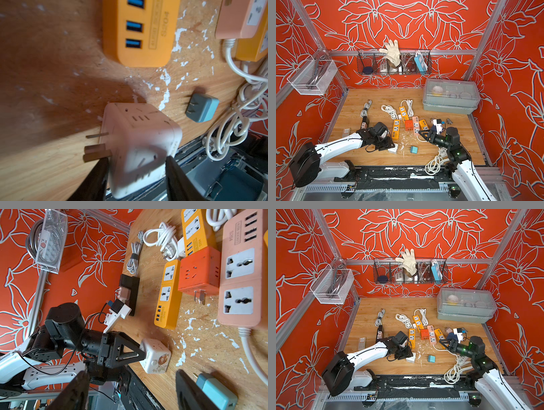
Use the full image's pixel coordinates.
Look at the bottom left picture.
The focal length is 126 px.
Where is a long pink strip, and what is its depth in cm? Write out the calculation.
Pixel: (243, 273)
Edges: (245, 326), (246, 209)
Span in pixels = √((246 - 245)² + (326 - 209)²) = 117 px
True span ≈ 15.4 cm
Depth = focal length · true span / span in pixels = 126 · 15.4 / 117 = 16.6 cm
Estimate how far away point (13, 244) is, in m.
0.624
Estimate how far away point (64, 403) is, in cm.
6.9
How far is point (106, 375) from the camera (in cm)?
49.7
